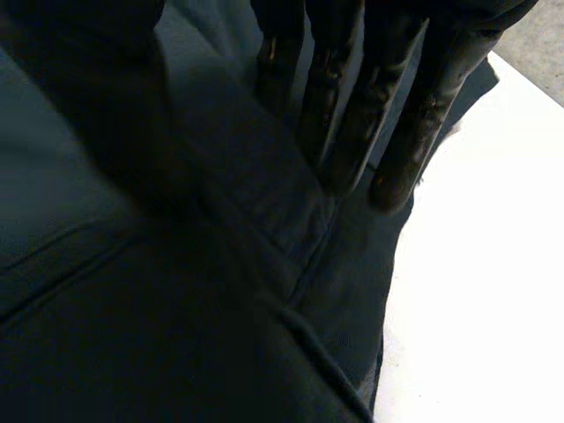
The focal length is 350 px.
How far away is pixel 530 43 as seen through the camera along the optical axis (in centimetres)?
50.2

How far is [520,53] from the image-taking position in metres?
0.512

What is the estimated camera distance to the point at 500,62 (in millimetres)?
503

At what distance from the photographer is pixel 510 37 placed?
514 mm

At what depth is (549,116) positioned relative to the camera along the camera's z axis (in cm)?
42.3

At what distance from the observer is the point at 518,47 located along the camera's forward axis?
0.512 meters
